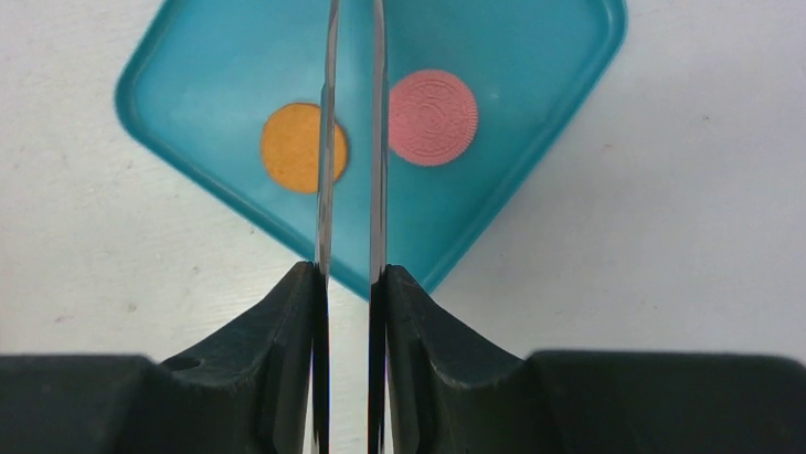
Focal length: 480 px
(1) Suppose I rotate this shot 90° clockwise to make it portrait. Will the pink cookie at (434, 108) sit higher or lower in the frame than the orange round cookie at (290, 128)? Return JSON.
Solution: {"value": "lower"}
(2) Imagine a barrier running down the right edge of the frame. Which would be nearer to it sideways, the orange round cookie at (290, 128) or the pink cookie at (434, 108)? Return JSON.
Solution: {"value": "the pink cookie"}
